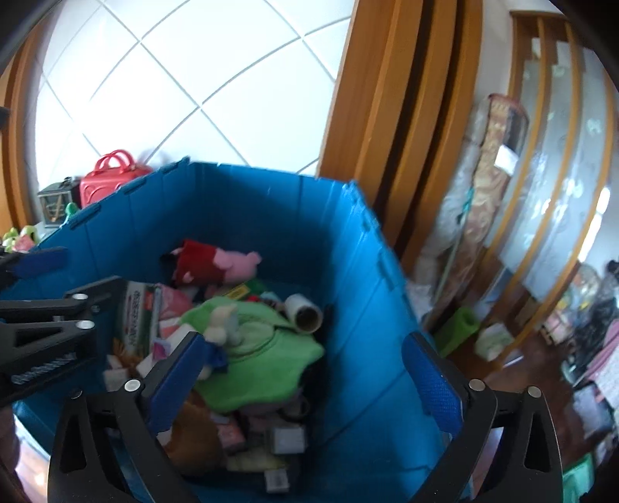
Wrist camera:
estimated depth of the point at [135, 94] (centimeters): 52.2
which nearer the point at [429, 240] vs the point at [443, 308]: point at [429, 240]
measured depth of the point at [204, 78] (centimeters): 55.4
camera range to the point at [176, 119] (centimeters): 62.0
depth at the point at [125, 134] (centimeters): 59.9
